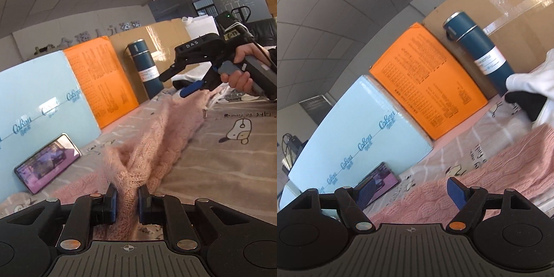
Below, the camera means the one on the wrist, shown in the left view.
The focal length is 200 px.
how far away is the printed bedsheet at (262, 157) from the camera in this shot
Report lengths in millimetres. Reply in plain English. The range from the camera to the printed bedsheet at (262, 157) is 206 mm.
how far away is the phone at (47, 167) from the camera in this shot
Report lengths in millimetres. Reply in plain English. The range from the camera to the phone at (47, 167) is 410 mm.
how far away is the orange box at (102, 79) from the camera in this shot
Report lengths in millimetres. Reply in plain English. The range from the camera to the orange box at (102, 79) is 628 mm.
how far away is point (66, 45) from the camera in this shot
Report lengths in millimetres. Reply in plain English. The range from the camera to point (66, 45) is 4000 mm.
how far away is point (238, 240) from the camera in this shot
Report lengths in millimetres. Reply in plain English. The range from the camera to point (238, 240) is 58 mm.
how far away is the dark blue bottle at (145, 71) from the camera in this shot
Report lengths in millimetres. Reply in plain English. The range from the camera to the dark blue bottle at (145, 71) is 650 mm.
